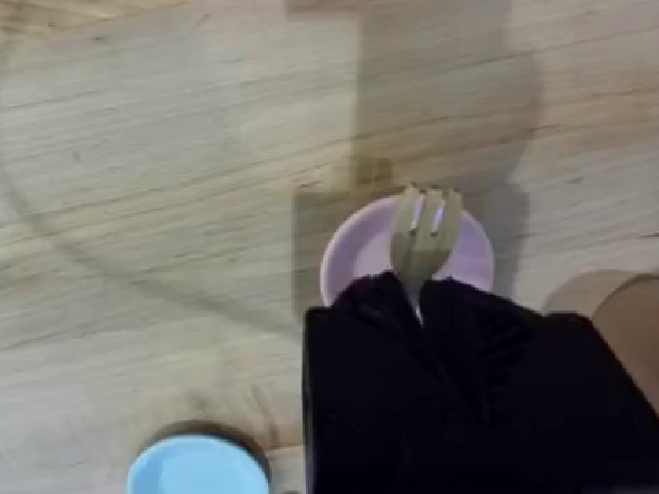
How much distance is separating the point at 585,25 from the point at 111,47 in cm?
19.1

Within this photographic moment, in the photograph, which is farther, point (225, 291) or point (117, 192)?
point (225, 291)

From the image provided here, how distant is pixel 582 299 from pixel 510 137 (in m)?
0.09

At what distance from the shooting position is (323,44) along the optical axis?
8.04 inches

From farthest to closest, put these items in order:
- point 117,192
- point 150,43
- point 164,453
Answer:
point 164,453 > point 117,192 > point 150,43

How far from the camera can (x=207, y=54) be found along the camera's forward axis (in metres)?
0.20

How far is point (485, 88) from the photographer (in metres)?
0.21

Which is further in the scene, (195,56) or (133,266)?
(133,266)

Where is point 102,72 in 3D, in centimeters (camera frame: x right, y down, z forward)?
(-9.4, -7.2, 20.1)

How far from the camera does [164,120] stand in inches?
8.27

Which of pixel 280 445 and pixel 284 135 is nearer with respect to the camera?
pixel 284 135

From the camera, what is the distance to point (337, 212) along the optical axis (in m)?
0.23

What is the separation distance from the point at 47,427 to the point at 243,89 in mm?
210

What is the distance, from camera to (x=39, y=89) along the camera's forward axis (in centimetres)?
20.2

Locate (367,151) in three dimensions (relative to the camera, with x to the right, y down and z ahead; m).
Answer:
(0.016, -0.042, 0.221)

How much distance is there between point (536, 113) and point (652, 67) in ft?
0.16

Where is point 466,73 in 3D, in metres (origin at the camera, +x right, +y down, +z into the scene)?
(0.056, -0.072, 0.213)

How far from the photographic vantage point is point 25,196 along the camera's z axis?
0.713 feet

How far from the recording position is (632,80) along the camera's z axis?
21.9 centimetres

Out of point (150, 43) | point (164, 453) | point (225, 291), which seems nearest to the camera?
point (150, 43)

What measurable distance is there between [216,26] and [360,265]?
0.393 ft

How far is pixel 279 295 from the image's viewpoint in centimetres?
24.4

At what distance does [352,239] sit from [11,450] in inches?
8.86
